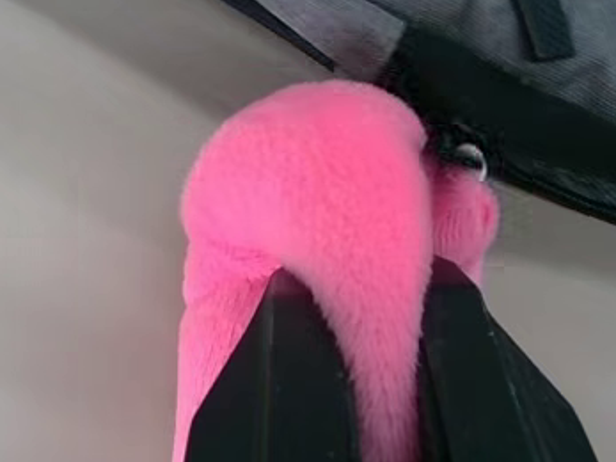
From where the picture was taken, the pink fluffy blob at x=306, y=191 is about 7.8 centimetres away.
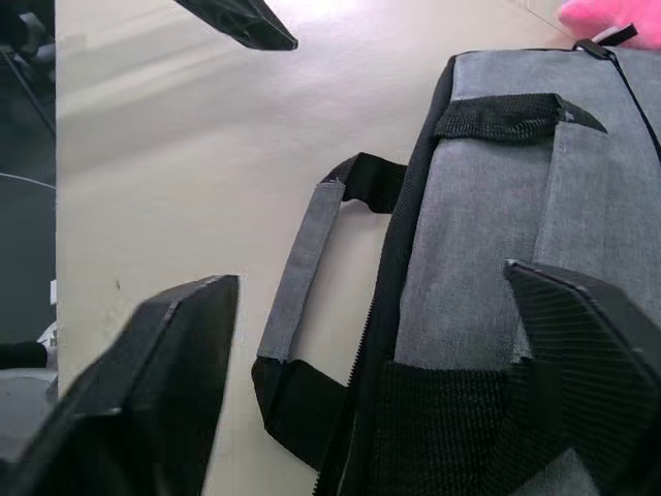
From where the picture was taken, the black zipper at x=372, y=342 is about 13.6 centimetres away.
